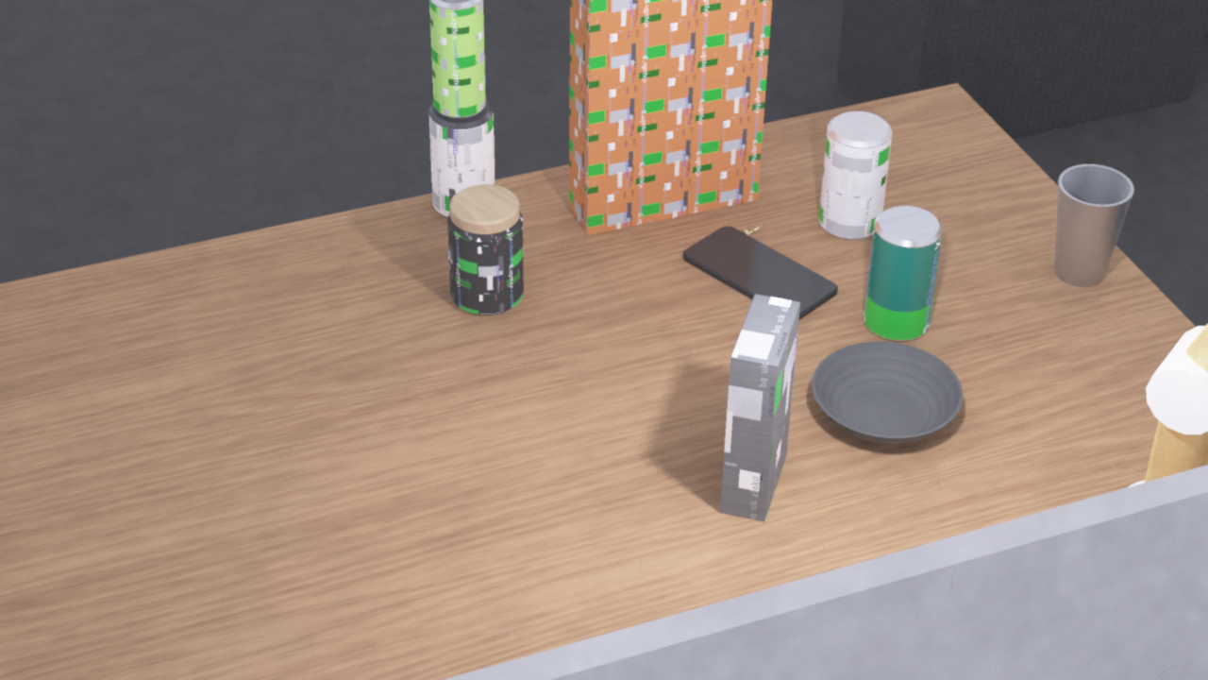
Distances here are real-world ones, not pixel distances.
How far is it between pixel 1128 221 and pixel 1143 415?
1726 mm

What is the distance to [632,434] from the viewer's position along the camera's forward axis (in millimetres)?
1993

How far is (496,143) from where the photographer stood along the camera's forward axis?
3845 mm

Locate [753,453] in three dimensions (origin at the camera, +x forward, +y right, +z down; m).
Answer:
(1.857, 0.130, 0.099)

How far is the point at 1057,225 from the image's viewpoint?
2.16 meters

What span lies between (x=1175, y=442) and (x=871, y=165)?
50.6cm

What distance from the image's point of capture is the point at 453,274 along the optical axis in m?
2.11

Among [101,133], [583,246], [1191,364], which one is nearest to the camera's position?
[1191,364]

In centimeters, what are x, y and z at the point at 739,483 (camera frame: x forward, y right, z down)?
(188.3, 11.9, 12.6)

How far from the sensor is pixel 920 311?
2084 millimetres

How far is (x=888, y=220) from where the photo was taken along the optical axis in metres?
2.06

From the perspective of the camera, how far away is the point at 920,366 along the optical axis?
204.5cm

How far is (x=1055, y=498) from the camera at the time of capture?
1.93 m

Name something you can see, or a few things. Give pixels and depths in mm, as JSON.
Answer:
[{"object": "can", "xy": [902, 273], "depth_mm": 2050}, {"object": "cup", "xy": [1089, 222], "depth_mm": 2121}]

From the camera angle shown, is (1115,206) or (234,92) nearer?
(1115,206)

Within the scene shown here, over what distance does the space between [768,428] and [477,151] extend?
530 mm

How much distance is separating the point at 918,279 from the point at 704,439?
266mm
